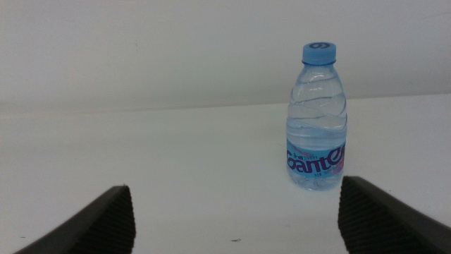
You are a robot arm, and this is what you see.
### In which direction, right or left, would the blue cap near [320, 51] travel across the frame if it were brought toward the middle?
left

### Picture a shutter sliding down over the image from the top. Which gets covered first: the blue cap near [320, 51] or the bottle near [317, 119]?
the blue cap

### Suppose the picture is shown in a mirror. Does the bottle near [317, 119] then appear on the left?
yes

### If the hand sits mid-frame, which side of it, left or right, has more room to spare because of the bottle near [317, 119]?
left

